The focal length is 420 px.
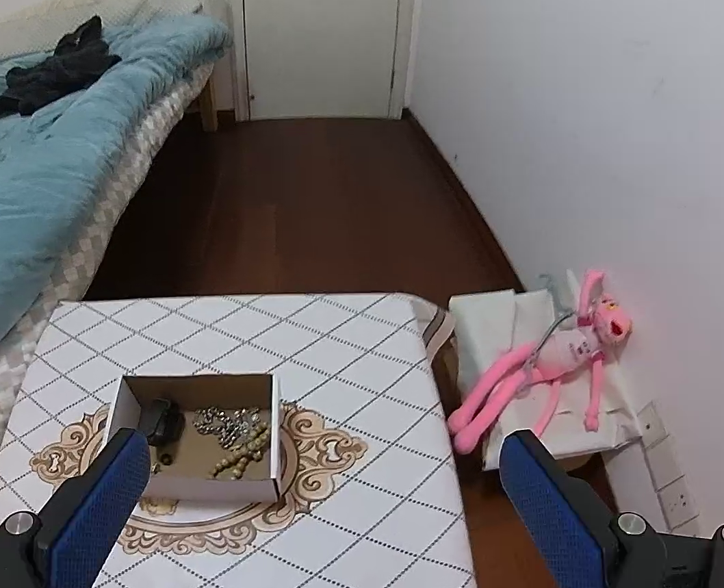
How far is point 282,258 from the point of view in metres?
1.362

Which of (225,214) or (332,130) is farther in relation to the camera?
(332,130)

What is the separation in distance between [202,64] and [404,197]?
3.324 feet

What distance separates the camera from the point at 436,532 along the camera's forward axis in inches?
15.28

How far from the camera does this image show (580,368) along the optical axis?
0.829 metres

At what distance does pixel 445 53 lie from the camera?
161.8cm

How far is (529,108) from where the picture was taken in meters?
1.065

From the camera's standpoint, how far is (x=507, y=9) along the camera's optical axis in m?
1.054

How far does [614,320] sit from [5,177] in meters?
1.174

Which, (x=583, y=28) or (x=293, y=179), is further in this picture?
(x=293, y=179)

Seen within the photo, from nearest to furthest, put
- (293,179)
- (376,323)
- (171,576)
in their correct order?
1. (171,576)
2. (376,323)
3. (293,179)

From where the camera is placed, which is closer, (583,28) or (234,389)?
(234,389)

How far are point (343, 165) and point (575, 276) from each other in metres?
1.213

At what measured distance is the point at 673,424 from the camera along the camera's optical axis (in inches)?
24.27

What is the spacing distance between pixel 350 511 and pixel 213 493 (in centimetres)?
14.3

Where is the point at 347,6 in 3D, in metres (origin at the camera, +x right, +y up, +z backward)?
(-0.040, 1.464, -1.788)

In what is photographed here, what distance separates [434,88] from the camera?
1811mm

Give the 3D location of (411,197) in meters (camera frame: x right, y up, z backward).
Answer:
(0.207, 0.395, -1.698)

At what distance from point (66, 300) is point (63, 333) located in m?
0.104

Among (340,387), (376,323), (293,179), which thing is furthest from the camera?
(293,179)

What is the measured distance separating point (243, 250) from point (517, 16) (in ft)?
3.857

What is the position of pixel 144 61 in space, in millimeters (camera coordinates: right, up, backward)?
(-688, 771, -1091)

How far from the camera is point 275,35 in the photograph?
1846mm
